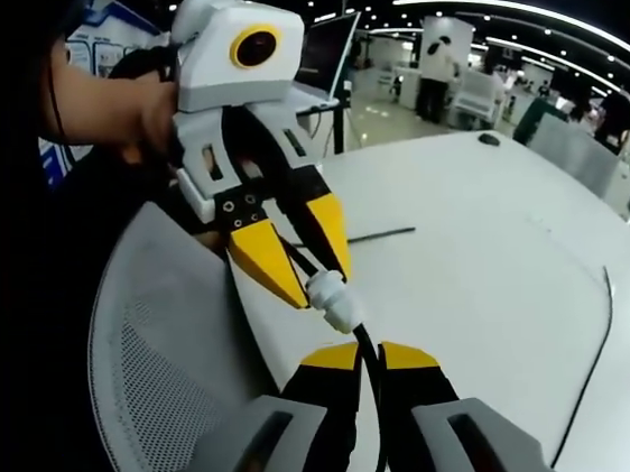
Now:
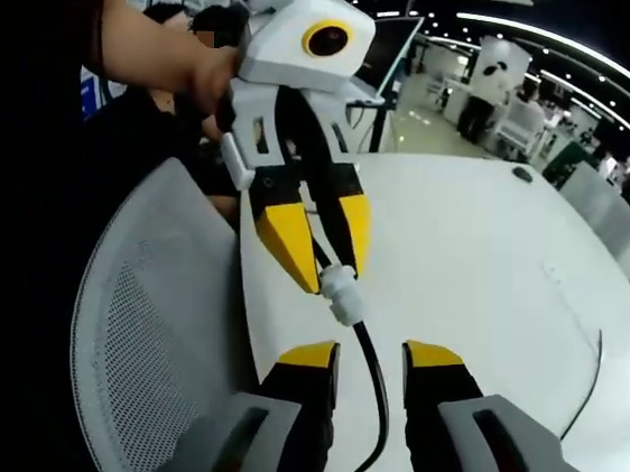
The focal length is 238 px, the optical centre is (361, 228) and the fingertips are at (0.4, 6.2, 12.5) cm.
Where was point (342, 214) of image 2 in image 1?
[313, 219]
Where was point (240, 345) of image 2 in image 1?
[256, 366]
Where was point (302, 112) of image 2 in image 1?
[252, 128]
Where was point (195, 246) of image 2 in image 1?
[189, 285]
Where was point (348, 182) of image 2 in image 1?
[312, 185]
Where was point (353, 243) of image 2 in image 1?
[332, 246]
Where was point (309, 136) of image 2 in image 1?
[264, 149]
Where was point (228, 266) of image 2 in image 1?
[225, 296]
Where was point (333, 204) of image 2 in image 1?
[302, 211]
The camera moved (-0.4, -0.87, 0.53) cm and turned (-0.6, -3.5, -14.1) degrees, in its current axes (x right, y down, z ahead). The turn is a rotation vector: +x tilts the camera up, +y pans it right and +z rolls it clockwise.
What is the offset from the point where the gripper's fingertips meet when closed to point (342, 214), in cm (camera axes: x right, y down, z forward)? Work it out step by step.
Match in image 1: (313, 219)
Lens distortion: too large to triangulate
Depth by eye ≈ 13.6 cm
Right of the camera = (x - centre x) * depth / focal length = (342 - 361) * 13.6 / 238 = -1.1 cm
Down from the camera = (y - centre y) * depth / focal length = (214 - 228) * 13.6 / 238 = -0.8 cm
From the fingertips = (right, down, depth) - fingertips = (-1.1, -0.8, 13.6) - (0.4, 6.2, 12.5) = (-1.5, -7.0, 1.1) cm
Between the fingers? no
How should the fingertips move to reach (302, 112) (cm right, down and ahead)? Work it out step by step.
Match in image 1: (252, 128)
Lens distortion: too large to triangulate
Depth by eye ≈ 14.2 cm
Right of the camera ≈ -4.0 cm
Down from the camera ≈ -7.7 cm
From the fingertips = (right, down, depth) - fingertips = (-4.0, -7.7, 14.2) - (0.4, 6.2, 12.5) = (-4.4, -13.9, 1.7) cm
Between the fingers? no
